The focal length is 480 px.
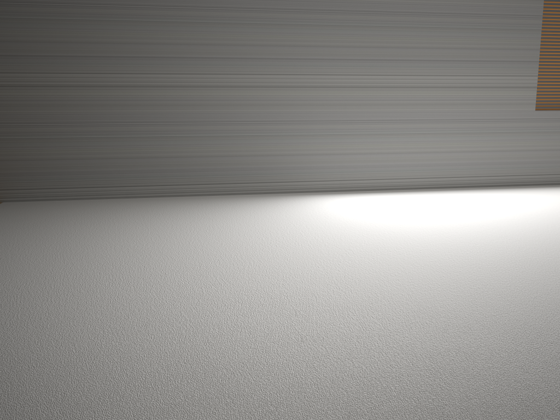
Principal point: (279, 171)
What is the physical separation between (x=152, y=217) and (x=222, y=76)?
1.26 metres

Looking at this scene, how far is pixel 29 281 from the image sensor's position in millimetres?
2091

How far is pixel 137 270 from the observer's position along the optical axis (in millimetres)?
2228

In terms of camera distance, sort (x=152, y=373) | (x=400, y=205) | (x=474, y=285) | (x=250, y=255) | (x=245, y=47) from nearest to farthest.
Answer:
(x=152, y=373)
(x=474, y=285)
(x=250, y=255)
(x=400, y=205)
(x=245, y=47)

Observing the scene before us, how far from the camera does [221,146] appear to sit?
385cm

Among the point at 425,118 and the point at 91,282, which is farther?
the point at 425,118

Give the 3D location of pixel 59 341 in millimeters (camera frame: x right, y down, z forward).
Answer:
(-720, 557, 1582)

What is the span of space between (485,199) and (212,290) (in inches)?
101

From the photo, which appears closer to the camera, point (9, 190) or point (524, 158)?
point (9, 190)

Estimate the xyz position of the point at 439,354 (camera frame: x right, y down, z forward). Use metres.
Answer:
(0.49, 0.57, 1.50)

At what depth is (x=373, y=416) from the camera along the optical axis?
1.21 metres

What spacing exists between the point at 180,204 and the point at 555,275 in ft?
8.03

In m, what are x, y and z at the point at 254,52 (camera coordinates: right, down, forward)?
(-0.20, -0.93, 3.78)

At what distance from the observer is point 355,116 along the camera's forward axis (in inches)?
157

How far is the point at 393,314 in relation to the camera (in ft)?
5.82

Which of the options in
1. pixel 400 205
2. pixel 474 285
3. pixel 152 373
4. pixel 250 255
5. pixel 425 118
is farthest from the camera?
pixel 425 118

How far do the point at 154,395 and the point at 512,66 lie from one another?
13.0 feet

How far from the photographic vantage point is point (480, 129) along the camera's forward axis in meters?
4.16

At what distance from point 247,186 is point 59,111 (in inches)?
60.5

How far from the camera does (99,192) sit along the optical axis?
3762 mm

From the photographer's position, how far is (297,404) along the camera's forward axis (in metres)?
1.26

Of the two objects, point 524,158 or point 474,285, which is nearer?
point 474,285

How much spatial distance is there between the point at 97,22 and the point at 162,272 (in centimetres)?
223
